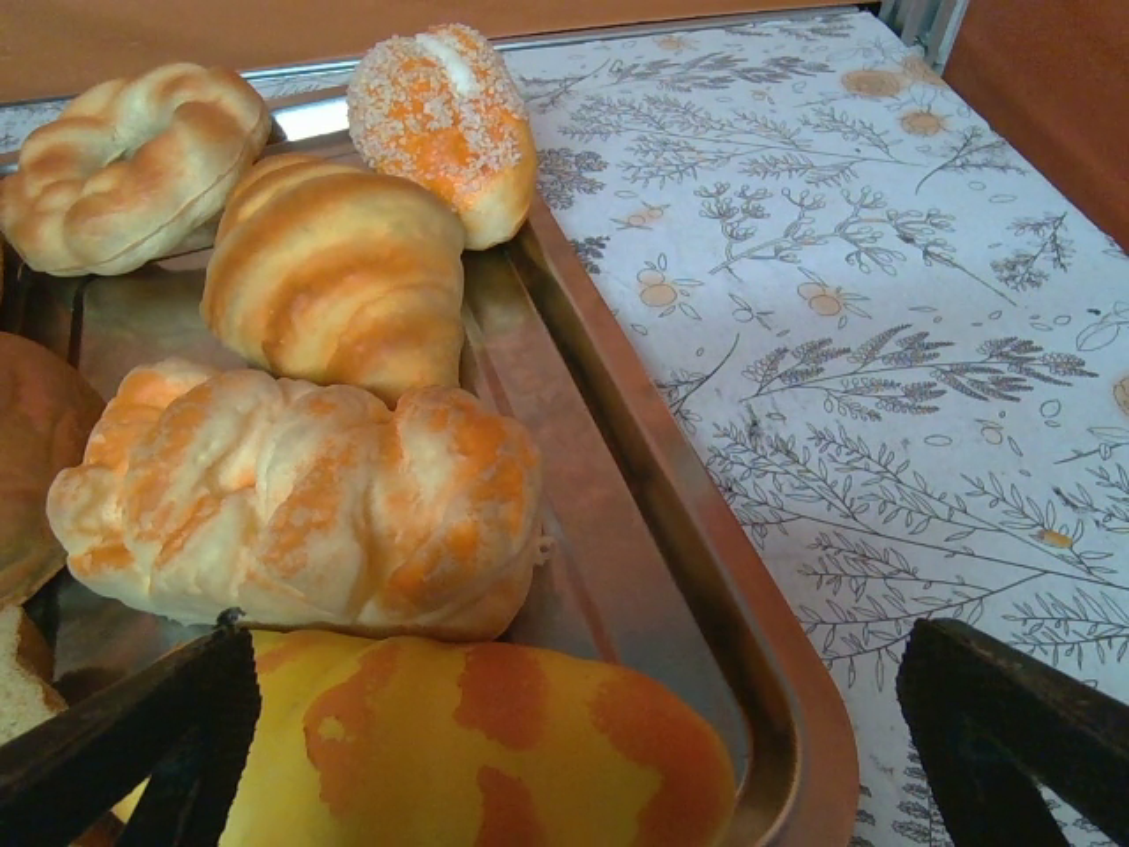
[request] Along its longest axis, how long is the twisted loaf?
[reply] Roughly 107 millimeters
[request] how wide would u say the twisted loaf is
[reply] Roughly 57 millimeters
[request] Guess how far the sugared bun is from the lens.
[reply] Roughly 226 millimeters
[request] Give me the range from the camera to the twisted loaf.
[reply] Roughly 140 millimeters
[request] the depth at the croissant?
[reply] Roughly 190 millimeters
